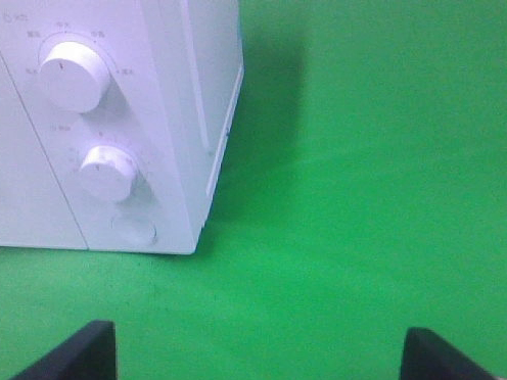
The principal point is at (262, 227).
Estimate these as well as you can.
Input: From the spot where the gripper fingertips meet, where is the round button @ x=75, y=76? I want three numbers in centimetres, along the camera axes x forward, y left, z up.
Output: (16.9, 10.6, 11.6)
